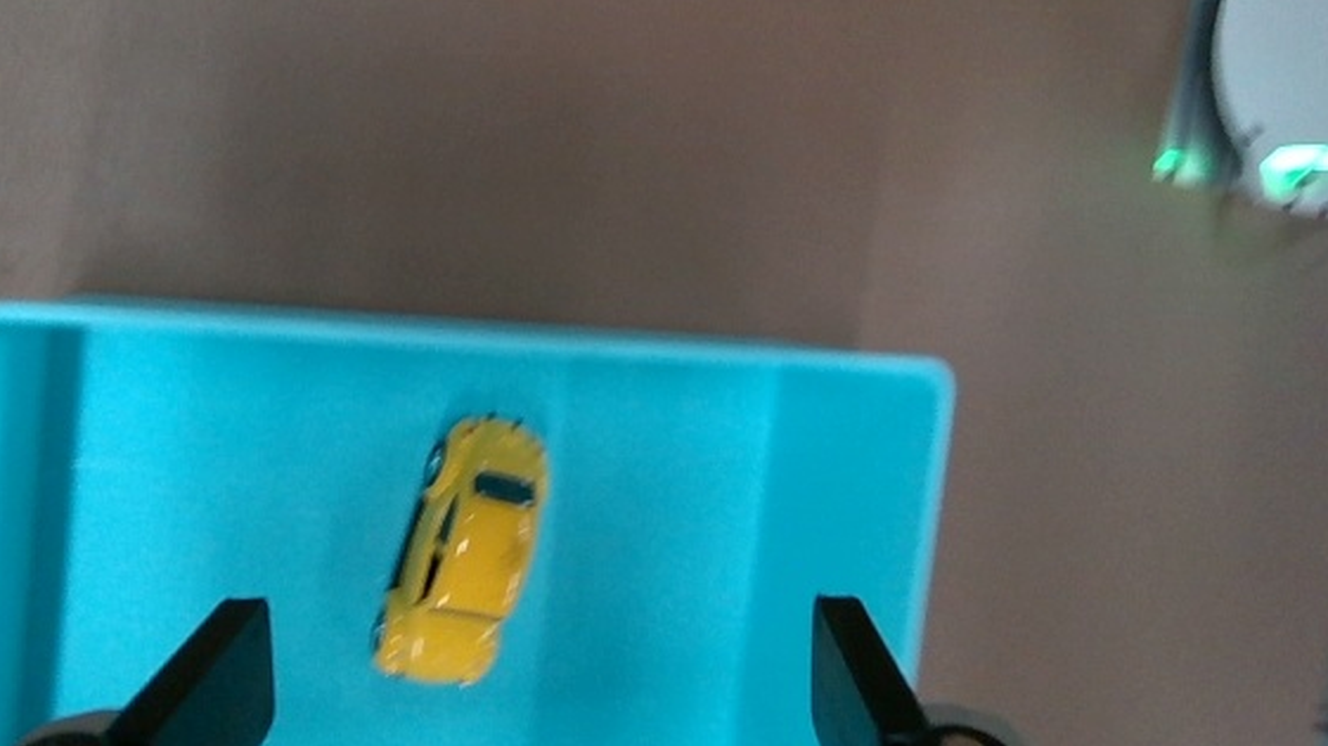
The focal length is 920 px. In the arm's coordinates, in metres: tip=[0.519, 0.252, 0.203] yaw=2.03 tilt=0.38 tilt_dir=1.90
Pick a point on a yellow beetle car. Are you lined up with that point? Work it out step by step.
Yellow beetle car: pixel (462, 545)
Spot straight below the gripper: (376, 364)
Error right in the picture ≈ 0.023 m
Error up in the picture ≈ -0.063 m
Picture right, in the arm's axes = (cos(yaw), sin(yaw)) = (cos(2.03), sin(2.03)) = (-0.443, 0.896)
Picture up, in the arm's axes = (-sin(yaw), cos(yaw)) = (-0.896, -0.443)
Move = error right × picture right + error up × picture up = 0.023 × (-0.443, 0.896) + (-0.063) × (-0.896, -0.443) = (0.046, 0.049) m
New position = tip + move = (0.519, 0.252) + (0.046, 0.049) = (0.565, 0.301) m
Length of the move = √(0.046² + 0.049²) = 0.067 m
Lined up (within 0.02 m)? 0.067 ≥ 0.02, so no
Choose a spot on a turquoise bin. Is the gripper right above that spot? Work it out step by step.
Turquoise bin: pixel (192, 474)
Spot straight below the gripper: (376, 364)
Error right in the picture ≈ -0.068 m
Error up in the picture ≈ -0.033 m
Picture right, in the arm's axes = (cos(yaw), sin(yaw)) = (cos(2.03), sin(2.03)) = (-0.443, 0.896)
Picture up, in the arm's axes = (-sin(yaw), cos(yaw)) = (-0.896, -0.443)
Move = error right × picture right + error up × picture up = -0.068 × (-0.443, 0.896) + (-0.033) × (-0.896, -0.443) = (0.060, -0.046) m
New position = tip + move = (0.519, 0.252) + (0.060, -0.046) = (0.579, 0.206) m
Length of the move = √(0.060² + (-0.046)²) = 0.076 m
Lined up (within 0.02 m)? 0.076 ≥ 0.02, so no
